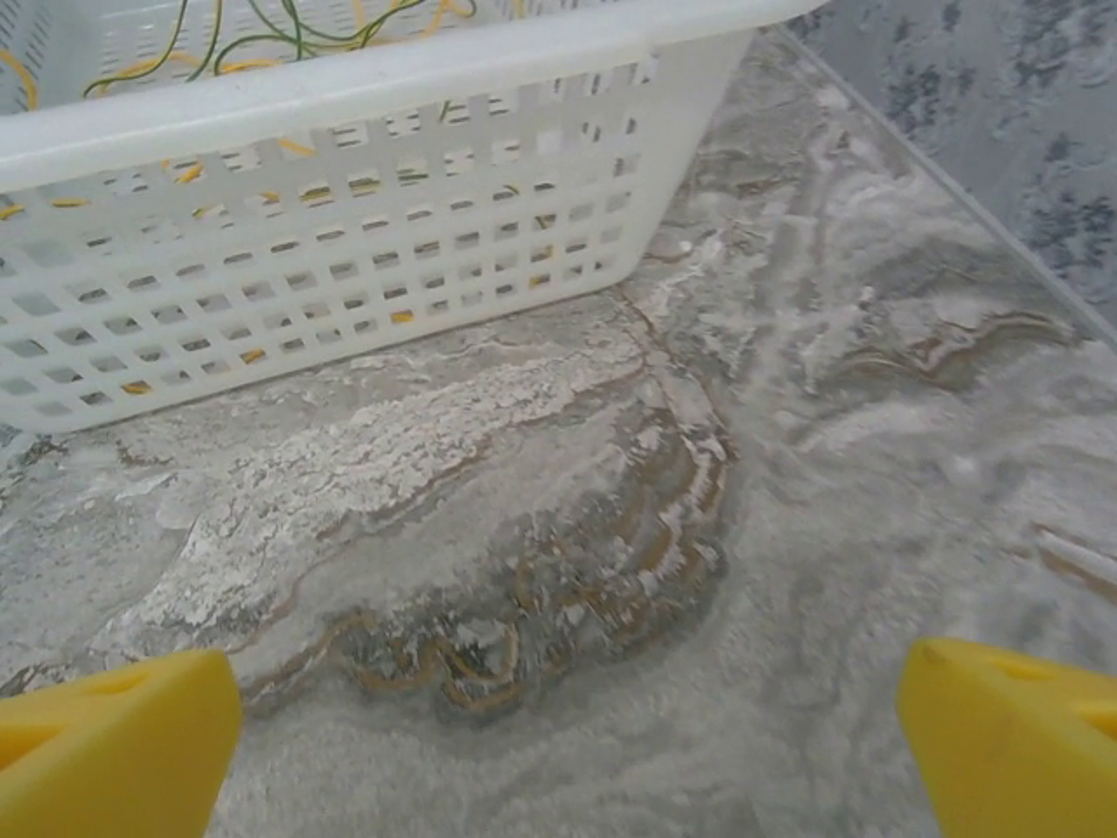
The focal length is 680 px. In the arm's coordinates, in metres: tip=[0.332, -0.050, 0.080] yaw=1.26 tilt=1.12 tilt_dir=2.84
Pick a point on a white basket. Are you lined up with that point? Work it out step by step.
White basket: pixel (358, 213)
Going straight down, the gripper lands at: (577, 779)
Offset right in the image ≈ -0.045 m
Offset up in the image ≈ 0.100 m
Image right, in the arm's axes = (cos(yaw), sin(yaw)) = (cos(1.26), sin(1.26)) = (0.306, 0.952)
Image up, in the arm's axes = (-sin(yaw), cos(yaw)) = (-0.952, 0.306)
Move = offset right × image right + offset up × image up = -0.045 × (0.306, 0.952) + 0.100 × (-0.952, 0.306) = (-0.109, -0.012) m
Target = tip + move = (0.332, -0.050) + (-0.109, -0.012) = (0.223, -0.062) m
Distance to move = √((-0.109)² + (-0.012)²) = 0.110 m
Lined up (within 0.02 m)? 0.110 ≥ 0.02, so no
